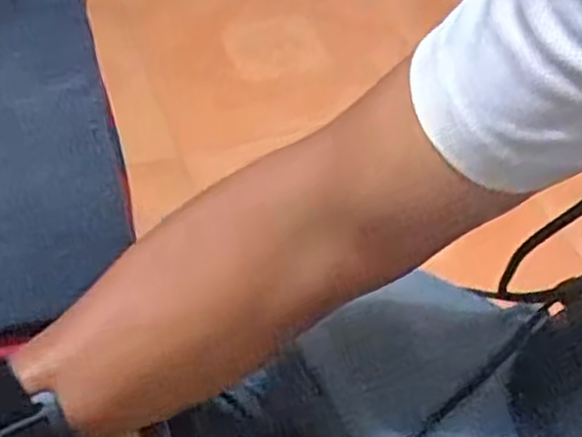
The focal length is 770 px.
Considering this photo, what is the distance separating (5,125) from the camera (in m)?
0.546

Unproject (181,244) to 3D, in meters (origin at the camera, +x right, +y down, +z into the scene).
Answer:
(-0.054, 0.013, 0.379)

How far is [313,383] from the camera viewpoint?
530mm

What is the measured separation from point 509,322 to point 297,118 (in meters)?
1.005

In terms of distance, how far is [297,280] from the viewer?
1.261 ft

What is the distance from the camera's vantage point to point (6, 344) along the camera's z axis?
0.440 meters

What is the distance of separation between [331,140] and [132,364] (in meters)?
0.145

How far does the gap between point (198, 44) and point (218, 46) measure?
6.3 centimetres

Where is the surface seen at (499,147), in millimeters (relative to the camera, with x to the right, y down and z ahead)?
(81, -27, 310)

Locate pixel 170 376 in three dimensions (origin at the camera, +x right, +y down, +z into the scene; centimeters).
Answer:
(-6.0, 7.8, 37.8)

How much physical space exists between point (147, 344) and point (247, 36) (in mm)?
1607

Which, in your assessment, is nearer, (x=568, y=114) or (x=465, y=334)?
(x=568, y=114)

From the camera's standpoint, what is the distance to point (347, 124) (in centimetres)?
38.1

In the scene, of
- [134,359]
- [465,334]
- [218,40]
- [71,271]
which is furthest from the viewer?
[218,40]

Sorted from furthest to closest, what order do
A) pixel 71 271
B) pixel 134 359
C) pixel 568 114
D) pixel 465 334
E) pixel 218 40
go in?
1. pixel 218 40
2. pixel 465 334
3. pixel 71 271
4. pixel 134 359
5. pixel 568 114

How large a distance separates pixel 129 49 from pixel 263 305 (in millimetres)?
1411

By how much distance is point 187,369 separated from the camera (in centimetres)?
38.1

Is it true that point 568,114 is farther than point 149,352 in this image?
No

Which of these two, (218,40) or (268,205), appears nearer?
(268,205)

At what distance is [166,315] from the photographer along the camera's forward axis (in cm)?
37.2

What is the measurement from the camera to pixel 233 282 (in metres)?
0.378

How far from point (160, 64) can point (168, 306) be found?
4.754 ft

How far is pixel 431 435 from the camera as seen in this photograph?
1.629 feet
